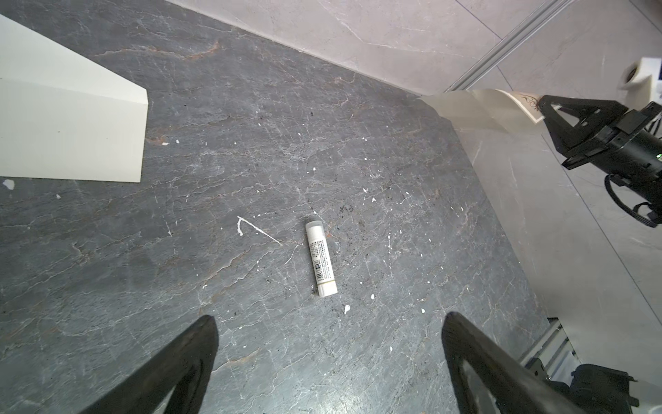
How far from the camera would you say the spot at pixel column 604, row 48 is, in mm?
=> Maybe 569 mm.
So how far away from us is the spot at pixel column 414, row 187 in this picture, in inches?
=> The spot at pixel column 414, row 187 sits about 21.5 in away.
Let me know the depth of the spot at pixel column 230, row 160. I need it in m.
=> Looks like 0.334 m.
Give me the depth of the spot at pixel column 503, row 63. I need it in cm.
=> Approximately 74.1 cm.
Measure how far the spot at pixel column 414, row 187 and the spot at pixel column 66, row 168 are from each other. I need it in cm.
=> About 56.2 cm.
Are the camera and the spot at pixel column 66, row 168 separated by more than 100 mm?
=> yes
